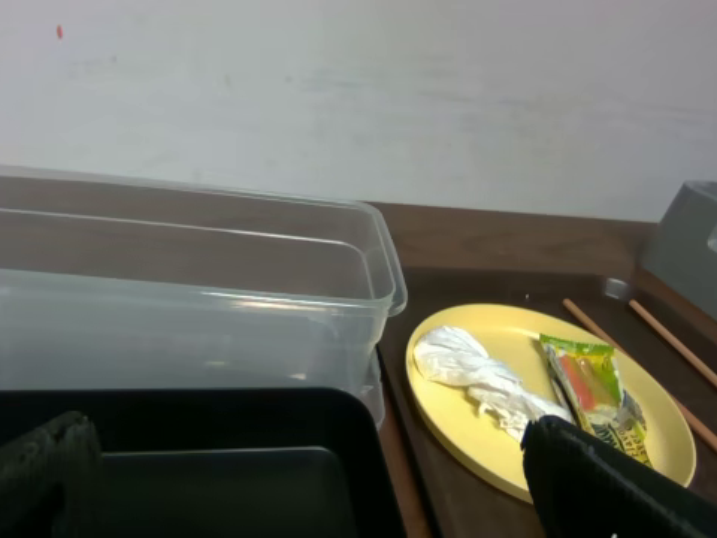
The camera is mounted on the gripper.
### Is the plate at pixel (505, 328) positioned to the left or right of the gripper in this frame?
right

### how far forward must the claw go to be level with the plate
around 26.9 cm

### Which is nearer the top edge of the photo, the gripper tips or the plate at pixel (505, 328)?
the plate at pixel (505, 328)

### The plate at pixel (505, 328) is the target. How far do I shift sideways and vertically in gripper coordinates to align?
16.1 cm to the right, 14.8 cm down

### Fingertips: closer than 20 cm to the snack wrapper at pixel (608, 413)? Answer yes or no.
no

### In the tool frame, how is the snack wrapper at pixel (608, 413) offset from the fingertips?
20.2 cm to the right, 15.8 cm down, 18.0 cm forward

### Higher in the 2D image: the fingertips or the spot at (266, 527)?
the fingertips

